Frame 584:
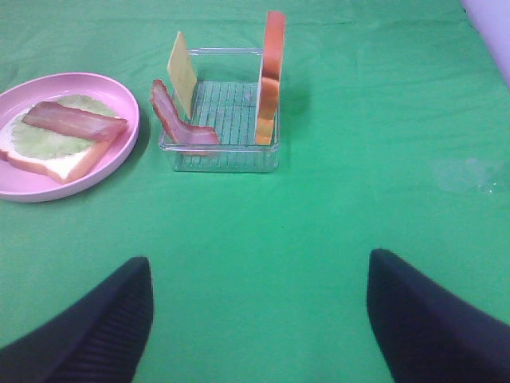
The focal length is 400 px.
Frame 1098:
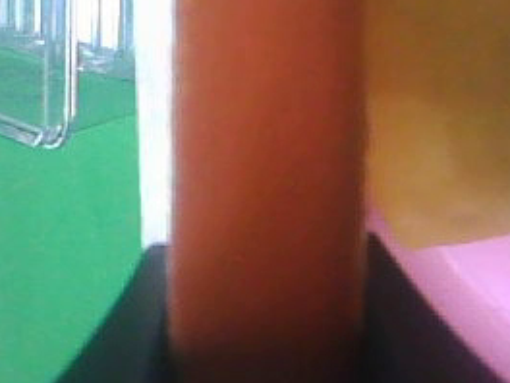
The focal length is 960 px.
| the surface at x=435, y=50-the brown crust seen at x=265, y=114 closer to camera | brown crust seen at x=265, y=114 |
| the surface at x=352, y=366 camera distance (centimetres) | 9.5 |
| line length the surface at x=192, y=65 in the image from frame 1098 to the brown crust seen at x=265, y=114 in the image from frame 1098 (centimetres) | 0.8 |
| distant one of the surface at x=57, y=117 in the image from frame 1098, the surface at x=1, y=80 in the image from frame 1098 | surface at x=1, y=80 in the image from frame 1098 |
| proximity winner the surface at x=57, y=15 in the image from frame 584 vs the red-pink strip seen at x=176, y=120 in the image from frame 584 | red-pink strip seen at x=176, y=120 in the image from frame 584 |
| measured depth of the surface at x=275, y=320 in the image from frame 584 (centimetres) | 35.7 |
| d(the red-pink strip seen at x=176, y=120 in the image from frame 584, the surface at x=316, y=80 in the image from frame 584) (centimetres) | 22.4 |
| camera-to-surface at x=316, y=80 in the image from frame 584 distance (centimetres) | 58.4 |
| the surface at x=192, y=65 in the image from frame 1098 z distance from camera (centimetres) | 8.3 |
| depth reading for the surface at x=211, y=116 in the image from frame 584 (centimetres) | 53.7 |
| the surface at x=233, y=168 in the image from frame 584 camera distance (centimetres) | 46.7 |
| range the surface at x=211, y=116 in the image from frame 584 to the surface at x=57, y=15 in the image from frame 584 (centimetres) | 39.9 |
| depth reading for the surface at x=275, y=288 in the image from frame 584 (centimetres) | 37.6 |
